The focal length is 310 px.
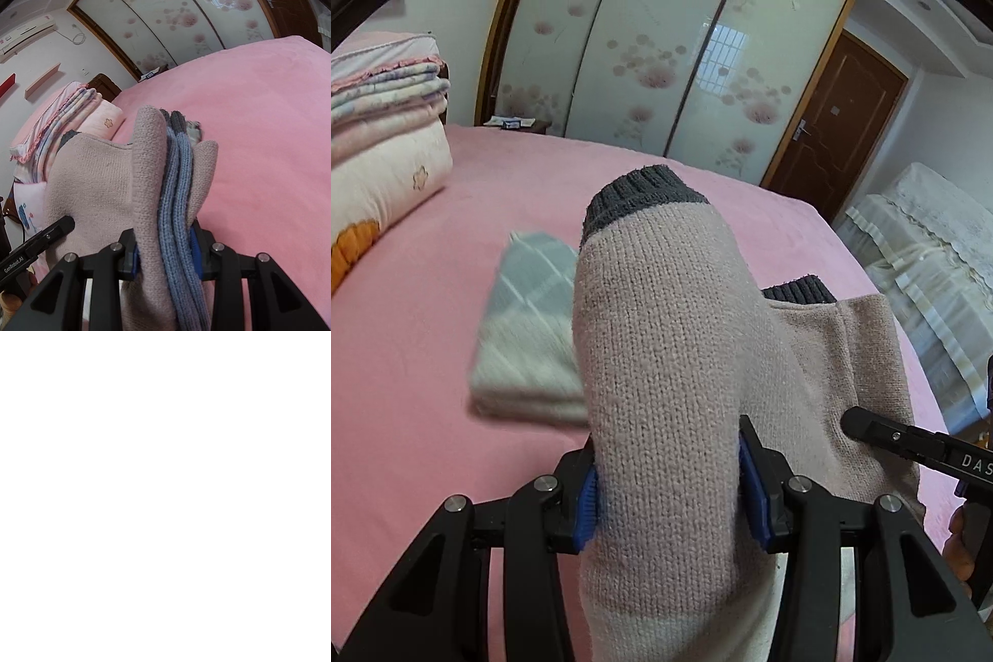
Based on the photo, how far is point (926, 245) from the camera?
1162 mm

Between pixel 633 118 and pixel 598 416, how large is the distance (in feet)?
6.969

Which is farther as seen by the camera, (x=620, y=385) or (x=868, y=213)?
(x=868, y=213)

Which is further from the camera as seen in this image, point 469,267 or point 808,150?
point 808,150

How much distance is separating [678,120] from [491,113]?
4.251 ft

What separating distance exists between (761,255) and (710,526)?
0.873 meters

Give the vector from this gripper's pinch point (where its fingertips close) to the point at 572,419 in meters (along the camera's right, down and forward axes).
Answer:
(-0.113, 0.068, 0.239)

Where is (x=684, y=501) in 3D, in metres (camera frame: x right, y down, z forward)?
(0.007, 0.051, 0.085)

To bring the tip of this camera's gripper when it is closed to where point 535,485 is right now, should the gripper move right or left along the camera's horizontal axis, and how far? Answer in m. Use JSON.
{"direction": "left", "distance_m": 0.037}

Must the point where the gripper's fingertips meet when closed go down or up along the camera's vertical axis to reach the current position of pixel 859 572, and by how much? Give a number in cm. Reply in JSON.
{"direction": "down", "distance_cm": 2.4}

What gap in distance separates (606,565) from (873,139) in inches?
135.89

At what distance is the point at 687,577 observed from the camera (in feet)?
0.248

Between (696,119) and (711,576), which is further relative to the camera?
(696,119)

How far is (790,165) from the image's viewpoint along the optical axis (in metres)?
2.445

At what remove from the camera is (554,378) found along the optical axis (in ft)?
1.129

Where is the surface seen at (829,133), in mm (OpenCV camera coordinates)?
(1504, -1815, 2149)

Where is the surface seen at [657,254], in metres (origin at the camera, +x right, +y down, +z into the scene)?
(-0.002, -0.028, 0.113)

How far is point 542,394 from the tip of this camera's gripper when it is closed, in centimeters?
25.6

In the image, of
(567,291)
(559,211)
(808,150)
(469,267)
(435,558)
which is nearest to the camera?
(435,558)

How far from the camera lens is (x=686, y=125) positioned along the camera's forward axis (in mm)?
1725

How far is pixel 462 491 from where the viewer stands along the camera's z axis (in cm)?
27.2

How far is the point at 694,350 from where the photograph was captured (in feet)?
0.351

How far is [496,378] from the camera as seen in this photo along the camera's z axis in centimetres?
31.8

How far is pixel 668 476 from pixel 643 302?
0.058 m

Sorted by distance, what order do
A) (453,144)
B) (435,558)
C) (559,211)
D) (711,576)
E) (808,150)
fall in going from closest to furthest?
(435,558)
(711,576)
(559,211)
(453,144)
(808,150)

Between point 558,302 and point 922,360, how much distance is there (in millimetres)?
1546

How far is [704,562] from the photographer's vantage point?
79 millimetres
